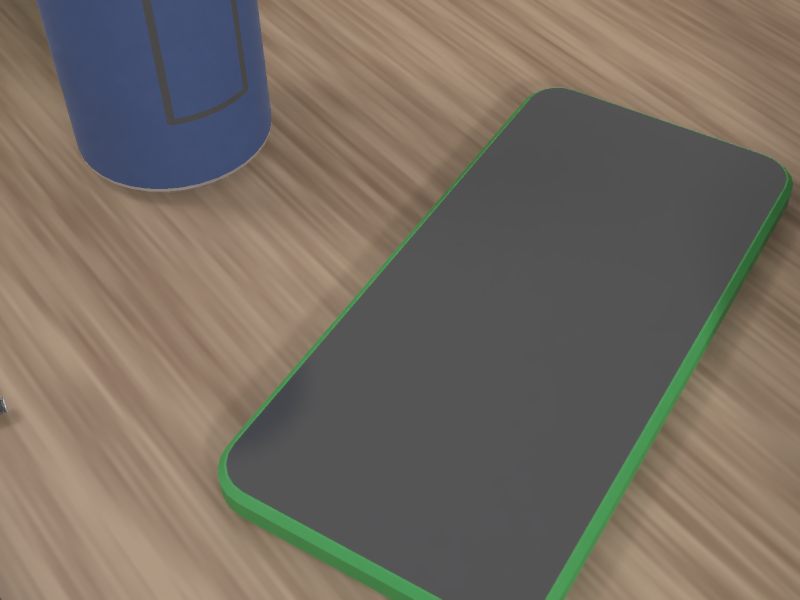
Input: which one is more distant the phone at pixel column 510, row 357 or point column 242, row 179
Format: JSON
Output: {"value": "point column 242, row 179"}
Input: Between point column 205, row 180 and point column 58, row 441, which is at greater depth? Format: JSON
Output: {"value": "point column 205, row 180"}
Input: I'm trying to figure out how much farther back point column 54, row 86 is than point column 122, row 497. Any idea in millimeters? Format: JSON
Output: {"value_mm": 97}
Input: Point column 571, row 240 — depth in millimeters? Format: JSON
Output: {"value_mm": 282}
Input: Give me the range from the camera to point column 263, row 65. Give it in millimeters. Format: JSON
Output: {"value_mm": 305}
